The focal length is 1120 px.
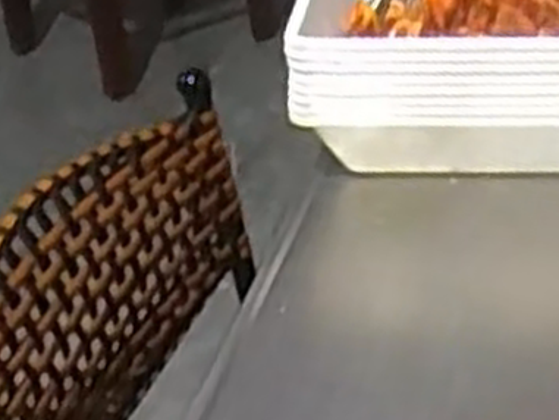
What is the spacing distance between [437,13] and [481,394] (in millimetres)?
298

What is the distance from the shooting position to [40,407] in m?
0.68

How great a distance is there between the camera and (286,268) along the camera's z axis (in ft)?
2.27

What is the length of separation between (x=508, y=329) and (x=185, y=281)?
1.000 ft

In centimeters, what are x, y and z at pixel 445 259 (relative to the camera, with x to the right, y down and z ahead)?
(9.8, 2.9, 66.2)

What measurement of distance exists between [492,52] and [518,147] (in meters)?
0.07

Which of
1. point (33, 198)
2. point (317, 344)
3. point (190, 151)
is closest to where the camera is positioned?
point (317, 344)

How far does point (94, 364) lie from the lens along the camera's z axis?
0.74m

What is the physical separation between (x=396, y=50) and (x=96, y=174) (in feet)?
0.69

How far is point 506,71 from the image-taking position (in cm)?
70.7

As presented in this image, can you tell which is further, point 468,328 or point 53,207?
point 53,207

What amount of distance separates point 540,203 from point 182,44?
1615 millimetres

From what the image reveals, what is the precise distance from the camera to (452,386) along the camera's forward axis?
564mm

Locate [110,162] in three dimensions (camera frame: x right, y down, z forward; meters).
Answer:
(-0.108, -0.031, 0.771)

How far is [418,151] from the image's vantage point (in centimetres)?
73.8

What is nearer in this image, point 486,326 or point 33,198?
point 486,326

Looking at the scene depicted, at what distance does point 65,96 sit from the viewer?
2174mm

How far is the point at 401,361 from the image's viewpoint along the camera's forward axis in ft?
1.91

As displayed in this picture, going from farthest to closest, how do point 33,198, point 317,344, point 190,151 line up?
point 190,151, point 33,198, point 317,344

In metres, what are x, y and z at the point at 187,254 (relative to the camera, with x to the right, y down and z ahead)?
(-0.064, 0.033, 0.836)

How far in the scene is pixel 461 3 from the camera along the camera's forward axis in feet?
2.48

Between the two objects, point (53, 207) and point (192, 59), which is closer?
point (53, 207)

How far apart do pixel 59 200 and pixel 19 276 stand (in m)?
0.06
